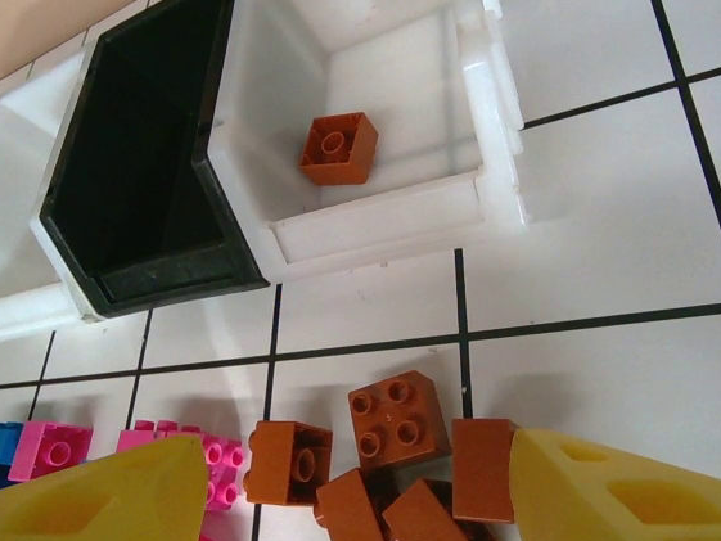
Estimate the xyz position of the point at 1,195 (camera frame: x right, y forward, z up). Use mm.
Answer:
(-261, 358, 54)

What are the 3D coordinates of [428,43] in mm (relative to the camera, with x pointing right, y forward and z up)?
(39, 290, 130)

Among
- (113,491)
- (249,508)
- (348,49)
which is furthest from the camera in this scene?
(348,49)

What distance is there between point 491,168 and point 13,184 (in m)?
0.357

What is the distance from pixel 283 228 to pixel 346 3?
155 millimetres

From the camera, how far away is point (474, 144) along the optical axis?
24.8 centimetres

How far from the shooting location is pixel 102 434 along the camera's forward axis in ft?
0.966

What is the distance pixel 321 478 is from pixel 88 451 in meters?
0.168

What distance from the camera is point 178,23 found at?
302mm

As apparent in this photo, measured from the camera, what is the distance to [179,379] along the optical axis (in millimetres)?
283

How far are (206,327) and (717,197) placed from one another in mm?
249

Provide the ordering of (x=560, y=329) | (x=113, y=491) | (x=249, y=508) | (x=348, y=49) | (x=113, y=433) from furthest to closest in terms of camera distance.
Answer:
(x=348, y=49), (x=113, y=433), (x=249, y=508), (x=560, y=329), (x=113, y=491)

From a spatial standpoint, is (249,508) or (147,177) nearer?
(249,508)

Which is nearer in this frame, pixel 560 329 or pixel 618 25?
pixel 560 329

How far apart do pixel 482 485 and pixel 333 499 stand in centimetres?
5.5

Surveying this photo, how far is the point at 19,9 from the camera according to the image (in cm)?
53.7

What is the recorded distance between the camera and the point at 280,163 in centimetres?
24.5

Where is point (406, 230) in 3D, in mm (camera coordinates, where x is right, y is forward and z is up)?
(19, 206, 16)

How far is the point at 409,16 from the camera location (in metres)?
0.299

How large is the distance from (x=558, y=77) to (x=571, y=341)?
0.423 feet

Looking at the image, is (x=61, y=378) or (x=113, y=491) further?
(x=61, y=378)

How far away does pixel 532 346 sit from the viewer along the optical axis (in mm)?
202

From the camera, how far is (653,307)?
0.187 m
